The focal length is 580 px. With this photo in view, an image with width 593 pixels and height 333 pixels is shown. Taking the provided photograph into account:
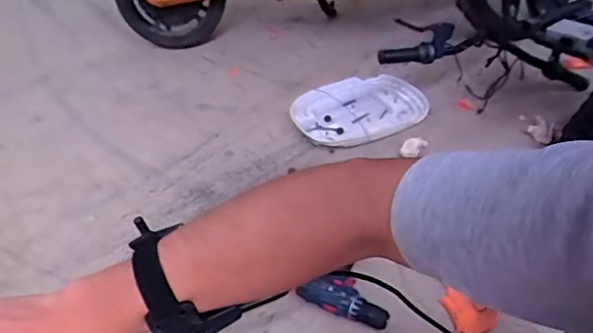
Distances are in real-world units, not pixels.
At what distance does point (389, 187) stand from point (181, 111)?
1.45m

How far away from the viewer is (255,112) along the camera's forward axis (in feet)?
5.47

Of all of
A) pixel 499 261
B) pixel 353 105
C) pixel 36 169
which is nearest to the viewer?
pixel 499 261

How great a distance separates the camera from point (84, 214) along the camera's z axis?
1362mm

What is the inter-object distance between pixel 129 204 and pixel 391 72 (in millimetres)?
913

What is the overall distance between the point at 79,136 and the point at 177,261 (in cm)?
138.3

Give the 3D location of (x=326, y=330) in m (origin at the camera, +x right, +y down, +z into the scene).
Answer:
(0.054, 0.298, 1.050)

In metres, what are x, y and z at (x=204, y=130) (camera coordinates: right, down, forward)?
(-0.257, -0.099, 1.605)

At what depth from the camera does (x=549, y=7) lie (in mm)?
1310

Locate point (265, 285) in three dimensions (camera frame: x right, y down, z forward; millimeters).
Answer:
(-21, 82, 399)

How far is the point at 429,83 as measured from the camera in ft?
5.75

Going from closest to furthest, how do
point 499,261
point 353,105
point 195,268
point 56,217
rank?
point 499,261, point 195,268, point 56,217, point 353,105

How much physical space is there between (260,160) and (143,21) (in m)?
0.84

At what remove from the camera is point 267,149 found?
1.53 meters

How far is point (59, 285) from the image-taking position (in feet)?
3.91

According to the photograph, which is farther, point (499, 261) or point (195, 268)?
point (195, 268)

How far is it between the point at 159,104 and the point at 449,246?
1.58m

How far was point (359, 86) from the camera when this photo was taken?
169.4 cm

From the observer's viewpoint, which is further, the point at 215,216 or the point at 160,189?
the point at 160,189

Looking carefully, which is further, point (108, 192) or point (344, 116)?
point (344, 116)

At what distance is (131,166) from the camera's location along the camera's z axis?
1.49 meters

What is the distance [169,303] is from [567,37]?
3.721ft

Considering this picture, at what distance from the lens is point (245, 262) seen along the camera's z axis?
0.39 meters
